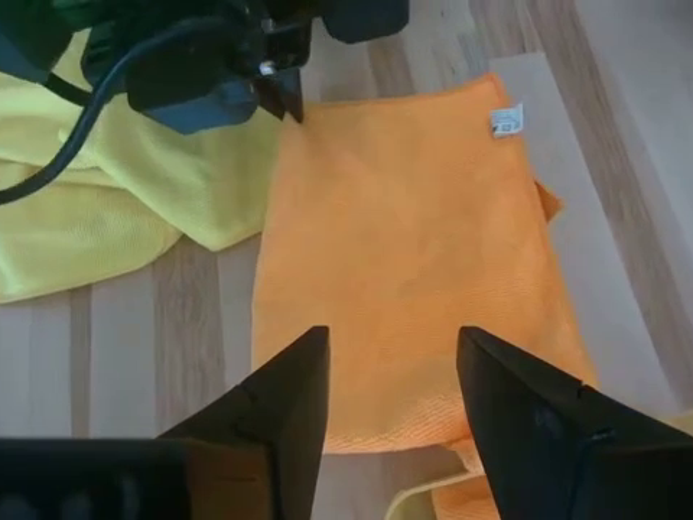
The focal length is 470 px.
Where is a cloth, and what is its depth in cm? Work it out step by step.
Position in the image: (407, 254)
Opposite edges: (253, 315), (555, 262)
Apparent size = sqrt((555 - 253)^2 + (315 - 262)^2) = 307 px
Physical size: about 18.5 cm
Distance from the camera = focal length * physical size / apparent size = 470 * 18.5 / 307 = 28.3 cm
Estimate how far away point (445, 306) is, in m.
0.279
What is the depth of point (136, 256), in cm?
32.0
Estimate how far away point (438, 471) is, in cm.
26.9
